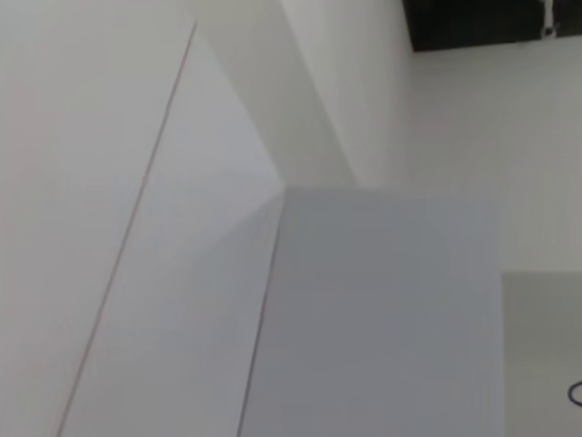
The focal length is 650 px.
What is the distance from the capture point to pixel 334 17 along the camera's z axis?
189.0 centimetres

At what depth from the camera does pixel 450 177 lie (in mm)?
2496

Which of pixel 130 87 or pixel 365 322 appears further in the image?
pixel 365 322

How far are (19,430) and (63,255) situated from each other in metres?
0.165

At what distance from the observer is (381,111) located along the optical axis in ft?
7.636

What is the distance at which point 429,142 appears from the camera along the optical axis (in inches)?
102.70

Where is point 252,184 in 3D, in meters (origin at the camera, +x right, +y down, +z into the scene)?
(-0.064, -0.057, 1.088)

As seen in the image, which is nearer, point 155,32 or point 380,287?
point 155,32

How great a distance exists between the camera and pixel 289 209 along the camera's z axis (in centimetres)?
122.5

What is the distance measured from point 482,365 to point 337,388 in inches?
8.99

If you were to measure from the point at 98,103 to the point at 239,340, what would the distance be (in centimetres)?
46.8

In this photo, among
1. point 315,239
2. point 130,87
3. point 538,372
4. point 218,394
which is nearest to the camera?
point 130,87

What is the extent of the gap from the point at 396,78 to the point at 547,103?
0.592 meters

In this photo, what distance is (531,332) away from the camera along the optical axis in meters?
2.071

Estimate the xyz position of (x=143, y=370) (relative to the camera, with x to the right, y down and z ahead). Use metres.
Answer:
(-0.174, 0.179, 0.770)

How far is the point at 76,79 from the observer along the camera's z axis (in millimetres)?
674

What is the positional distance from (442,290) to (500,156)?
1.517 m

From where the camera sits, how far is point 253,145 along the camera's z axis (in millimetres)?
1096

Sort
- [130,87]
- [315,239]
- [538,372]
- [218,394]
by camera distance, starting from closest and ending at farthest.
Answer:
1. [130,87]
2. [218,394]
3. [315,239]
4. [538,372]

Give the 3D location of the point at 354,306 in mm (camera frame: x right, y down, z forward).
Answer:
(108, 150, 1107)

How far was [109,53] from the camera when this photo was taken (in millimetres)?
728

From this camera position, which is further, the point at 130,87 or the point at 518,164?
the point at 518,164

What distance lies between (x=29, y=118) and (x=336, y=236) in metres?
0.670
